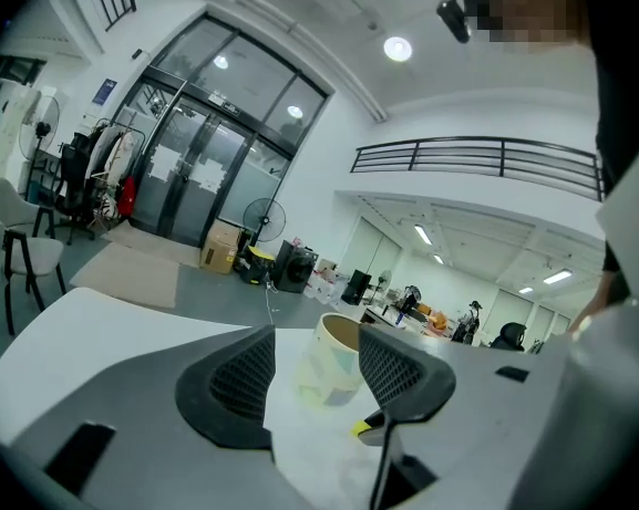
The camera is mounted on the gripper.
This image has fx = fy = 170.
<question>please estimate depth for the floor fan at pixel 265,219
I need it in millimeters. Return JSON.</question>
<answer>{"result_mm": 2859}</answer>
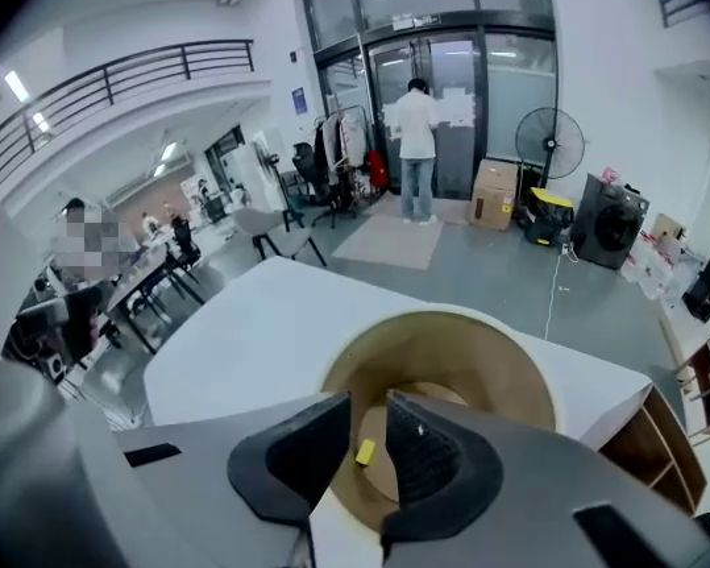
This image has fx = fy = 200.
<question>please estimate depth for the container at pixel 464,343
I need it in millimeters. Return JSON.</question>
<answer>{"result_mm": 182}</answer>
